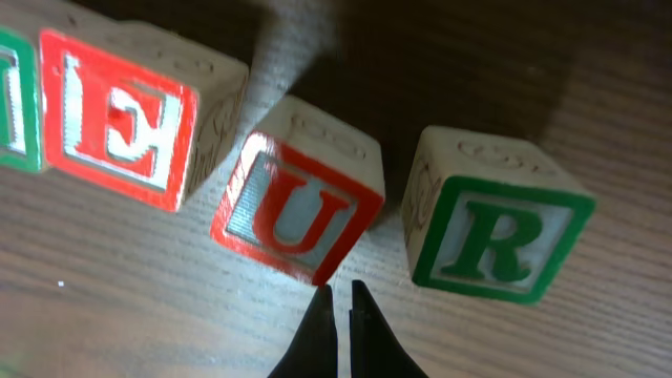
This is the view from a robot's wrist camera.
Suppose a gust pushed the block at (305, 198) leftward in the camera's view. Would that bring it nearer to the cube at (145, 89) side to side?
yes

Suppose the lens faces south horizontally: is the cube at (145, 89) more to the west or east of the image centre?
east

